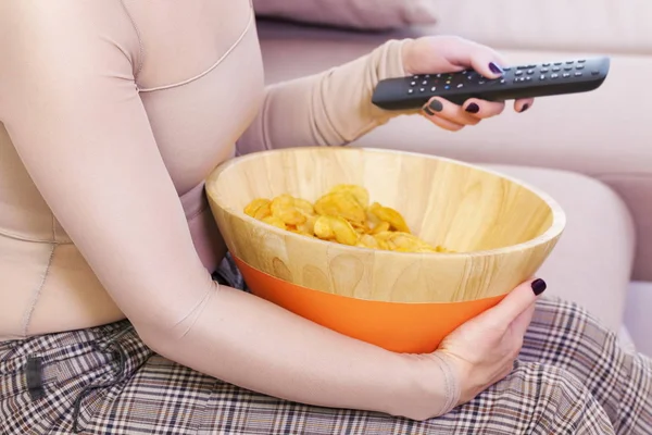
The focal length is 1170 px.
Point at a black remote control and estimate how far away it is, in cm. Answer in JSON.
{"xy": [493, 87], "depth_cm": 97.5}
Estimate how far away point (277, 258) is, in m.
0.848
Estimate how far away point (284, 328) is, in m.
0.853
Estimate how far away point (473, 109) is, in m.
0.986
